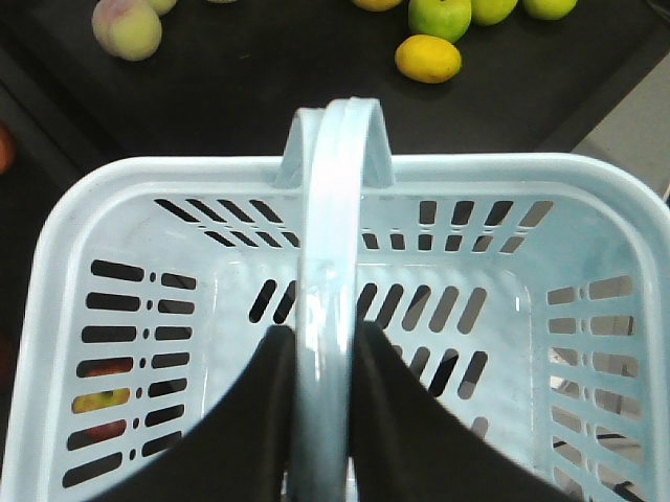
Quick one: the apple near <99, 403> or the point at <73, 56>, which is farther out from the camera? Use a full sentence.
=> Of the pair the point at <73, 56> and the apple near <99, 403>, the one farther out is the point at <73, 56>.
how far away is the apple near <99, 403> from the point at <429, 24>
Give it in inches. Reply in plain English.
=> Straight-line distance, the point at <429, 24> to the apple near <99, 403>: 22.4 inches.
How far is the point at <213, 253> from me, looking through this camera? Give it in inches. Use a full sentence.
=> Relative to the camera, the point at <213, 253> sits at a depth of 13.3 inches.
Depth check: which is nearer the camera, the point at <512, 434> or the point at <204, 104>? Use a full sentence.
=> The point at <512, 434> and the point at <204, 104> differ in depth, and the closer of them is the point at <512, 434>.
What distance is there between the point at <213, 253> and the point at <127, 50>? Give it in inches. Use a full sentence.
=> The Euclidean distance from the point at <213, 253> to the point at <127, 50> measures 16.4 inches.
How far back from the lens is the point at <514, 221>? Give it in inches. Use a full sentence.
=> The camera sees the point at <514, 221> at a depth of 9.7 inches.
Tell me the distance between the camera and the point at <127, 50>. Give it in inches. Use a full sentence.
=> From the lens, the point at <127, 50> is about 25.2 inches away.
